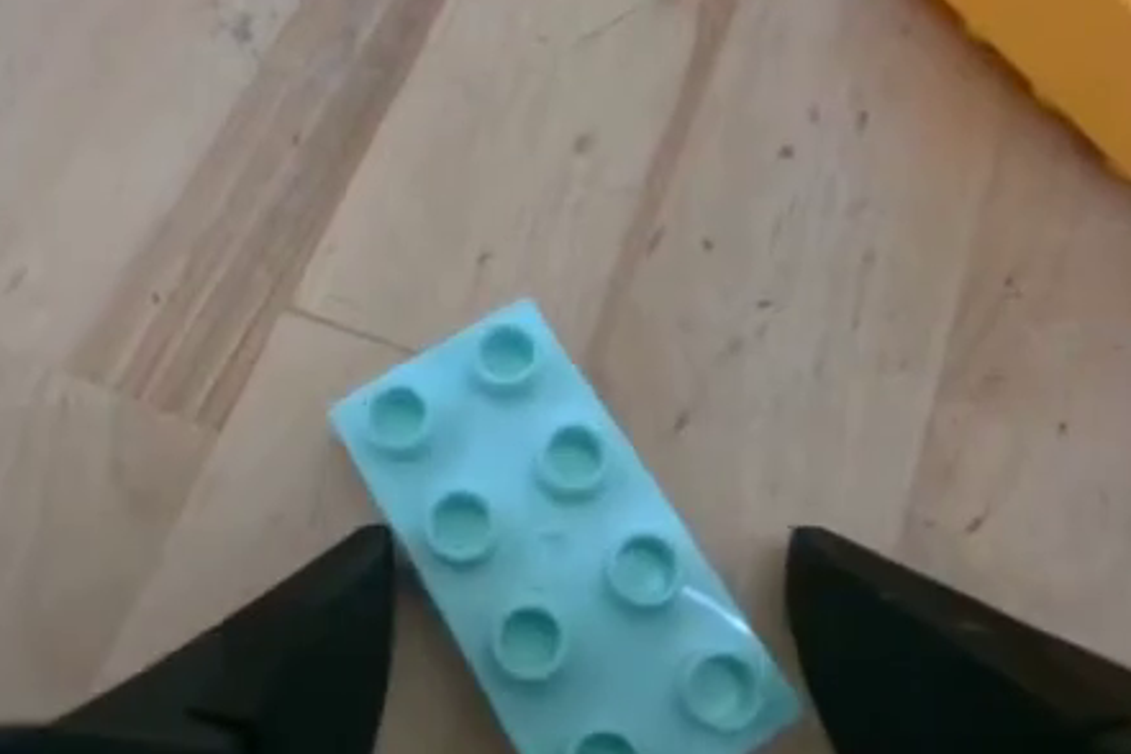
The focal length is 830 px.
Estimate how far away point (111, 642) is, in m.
0.101
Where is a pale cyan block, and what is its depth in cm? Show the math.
Location: (557, 570)
Opposite edges: (452, 638), (671, 504)
Size in the image = √((671 - 452)² + (638 - 504)²) = 257 px
Real size ≈ 3.0 cm
Depth = focal length · real size / size in the image = 830 · 3.0 / 257 = 9.7 cm
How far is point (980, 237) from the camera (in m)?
0.115
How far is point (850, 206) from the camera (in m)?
0.117
